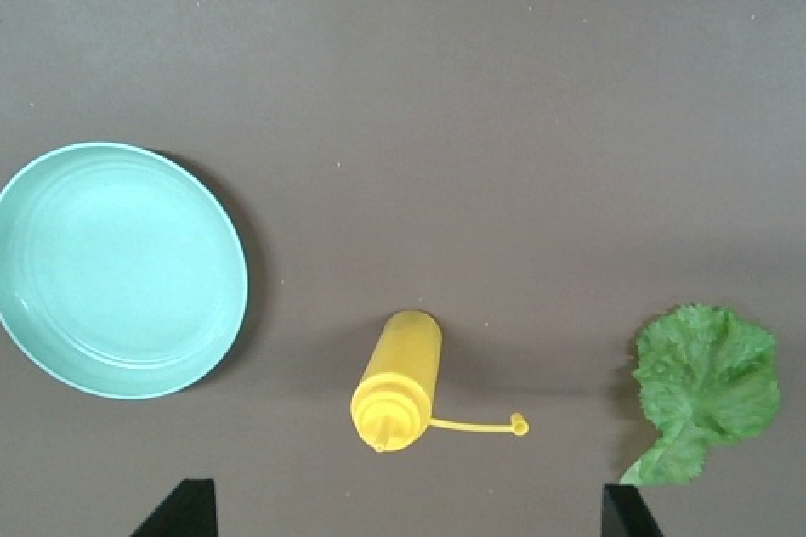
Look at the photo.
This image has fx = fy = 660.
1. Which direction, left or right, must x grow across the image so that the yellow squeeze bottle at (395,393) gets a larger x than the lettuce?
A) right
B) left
B) left
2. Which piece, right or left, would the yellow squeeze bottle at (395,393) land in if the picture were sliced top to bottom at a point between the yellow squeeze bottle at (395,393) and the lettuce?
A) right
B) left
B) left
